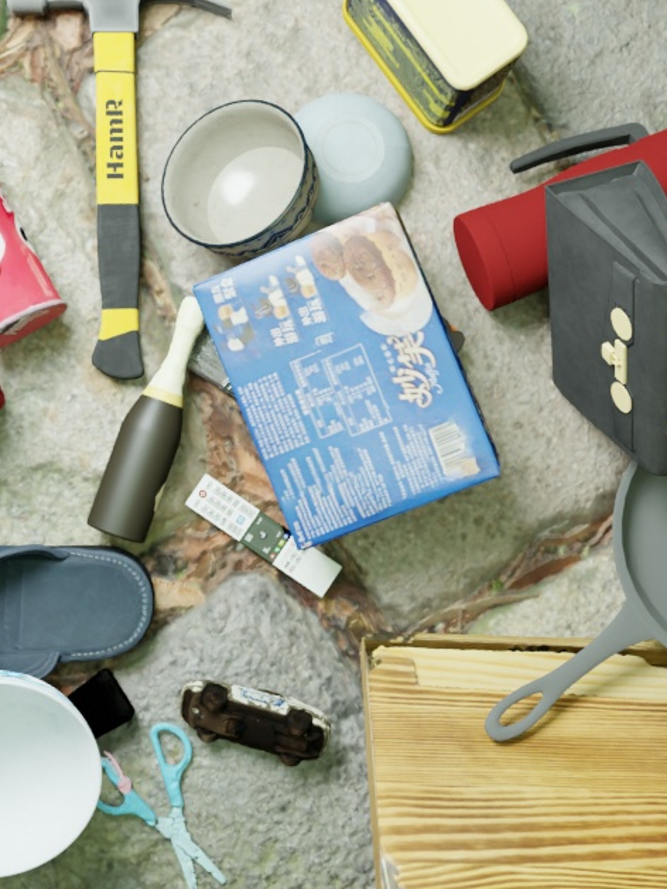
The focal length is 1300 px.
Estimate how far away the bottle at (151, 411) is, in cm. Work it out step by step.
Endpoints: (196, 299), (111, 536)
Actual size ≈ 18.6 cm
Apparent size = √((196 - 111)² + (536 - 299)²) = 252 px
Depth = focal length × actual size / apparent size = 1300 × 18.6 / 252 = 96.0 cm
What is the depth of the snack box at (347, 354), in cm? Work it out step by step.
Endpoints: (290, 243), (402, 512)
Actual size ≈ 20.8 cm
Apparent size = √((402 - 290)² + (512 - 243)²) = 291 px
Depth = focal length × actual size / apparent size = 1300 × 20.8 / 291 = 92.9 cm
